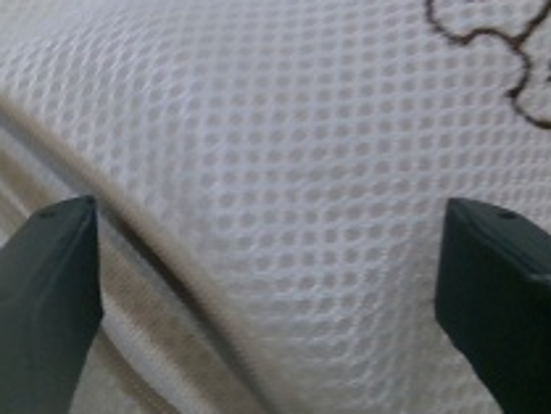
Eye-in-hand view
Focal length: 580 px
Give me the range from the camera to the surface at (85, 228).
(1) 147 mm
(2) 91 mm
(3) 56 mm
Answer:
(2) 91 mm
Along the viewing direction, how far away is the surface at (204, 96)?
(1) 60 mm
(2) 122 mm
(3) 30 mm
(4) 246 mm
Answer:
(2) 122 mm
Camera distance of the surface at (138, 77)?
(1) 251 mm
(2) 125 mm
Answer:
(2) 125 mm
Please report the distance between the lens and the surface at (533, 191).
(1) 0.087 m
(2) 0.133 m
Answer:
(2) 0.133 m
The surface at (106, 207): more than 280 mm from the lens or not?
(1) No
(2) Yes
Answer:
(1) No
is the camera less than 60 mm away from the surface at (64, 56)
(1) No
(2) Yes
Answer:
(1) No
